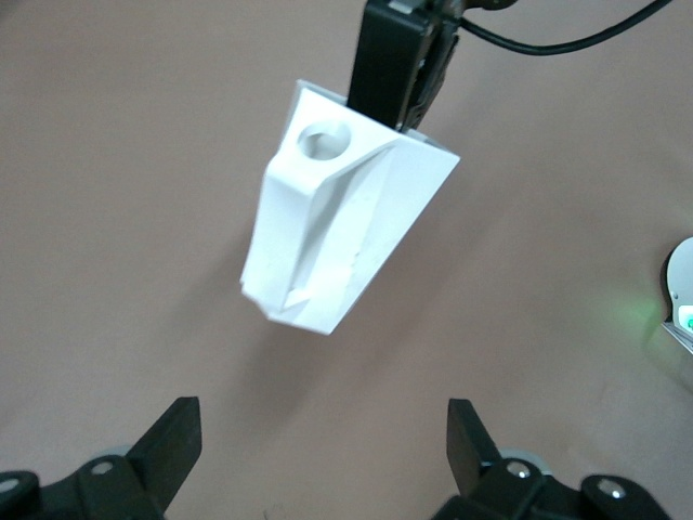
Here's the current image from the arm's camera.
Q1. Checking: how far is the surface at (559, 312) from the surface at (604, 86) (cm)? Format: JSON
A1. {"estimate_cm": 37.8}

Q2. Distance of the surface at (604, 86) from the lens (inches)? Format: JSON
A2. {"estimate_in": 26.4}

